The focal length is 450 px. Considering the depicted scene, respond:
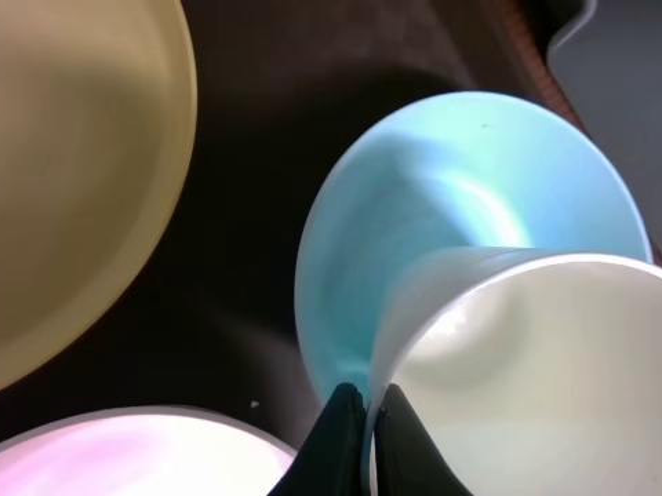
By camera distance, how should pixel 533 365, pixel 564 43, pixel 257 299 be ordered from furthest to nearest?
1. pixel 564 43
2. pixel 257 299
3. pixel 533 365

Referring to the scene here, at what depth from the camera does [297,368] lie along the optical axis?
0.160 meters

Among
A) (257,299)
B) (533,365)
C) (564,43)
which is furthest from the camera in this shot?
(564,43)

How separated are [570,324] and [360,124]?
0.333 feet

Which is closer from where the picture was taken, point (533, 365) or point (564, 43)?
point (533, 365)

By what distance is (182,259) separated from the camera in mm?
153

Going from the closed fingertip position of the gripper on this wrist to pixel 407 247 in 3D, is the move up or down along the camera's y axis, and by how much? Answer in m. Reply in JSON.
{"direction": "up", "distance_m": 0.034}

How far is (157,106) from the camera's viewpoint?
148 millimetres

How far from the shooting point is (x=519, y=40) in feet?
0.628

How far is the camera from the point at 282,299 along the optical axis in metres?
0.160

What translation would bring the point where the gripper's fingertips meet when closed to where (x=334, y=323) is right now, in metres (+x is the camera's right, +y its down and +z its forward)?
(-0.004, -0.009, 0.054)

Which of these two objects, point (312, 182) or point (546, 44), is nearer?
point (312, 182)

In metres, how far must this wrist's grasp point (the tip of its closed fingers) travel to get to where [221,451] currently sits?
0.063

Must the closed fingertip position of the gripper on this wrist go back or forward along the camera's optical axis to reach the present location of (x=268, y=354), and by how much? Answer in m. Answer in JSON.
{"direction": "forward", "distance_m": 0.063}

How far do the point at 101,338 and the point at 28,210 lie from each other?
4.5 centimetres

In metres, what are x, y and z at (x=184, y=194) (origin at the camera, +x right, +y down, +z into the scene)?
(-0.049, -0.018, 0.154)

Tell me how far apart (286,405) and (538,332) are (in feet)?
0.291

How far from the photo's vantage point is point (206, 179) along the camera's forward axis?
0.157 m

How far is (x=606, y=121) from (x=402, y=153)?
10.8 cm

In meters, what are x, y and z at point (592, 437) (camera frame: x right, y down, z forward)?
(0.071, 0.052, 0.116)

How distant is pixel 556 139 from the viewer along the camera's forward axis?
140mm

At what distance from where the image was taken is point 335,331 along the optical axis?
0.486ft

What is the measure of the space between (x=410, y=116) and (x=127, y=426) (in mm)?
124

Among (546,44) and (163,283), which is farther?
(546,44)

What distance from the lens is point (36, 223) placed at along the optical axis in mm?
142

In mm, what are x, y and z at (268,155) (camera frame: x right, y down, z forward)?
(-22, -33, 162)
